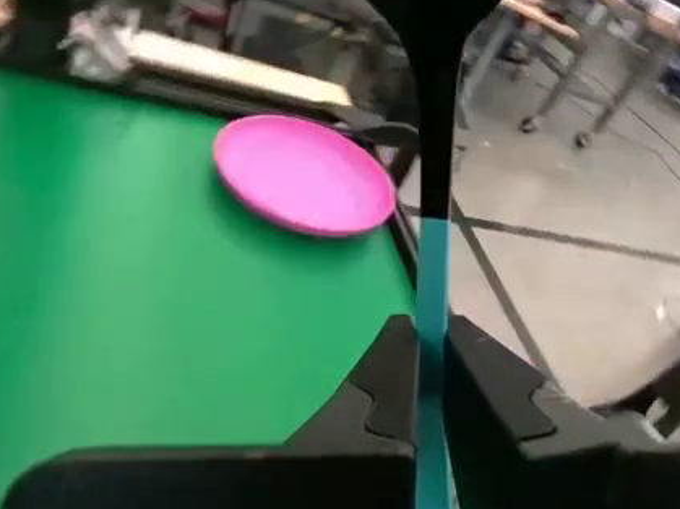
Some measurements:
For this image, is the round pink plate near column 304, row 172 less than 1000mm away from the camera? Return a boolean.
true
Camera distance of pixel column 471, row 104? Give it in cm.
364.1cm
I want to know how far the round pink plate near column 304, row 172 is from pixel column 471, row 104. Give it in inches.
131.7in
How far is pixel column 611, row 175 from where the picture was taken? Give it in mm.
3642mm
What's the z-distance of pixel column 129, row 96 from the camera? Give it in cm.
58.2cm
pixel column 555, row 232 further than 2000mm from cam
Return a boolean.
true
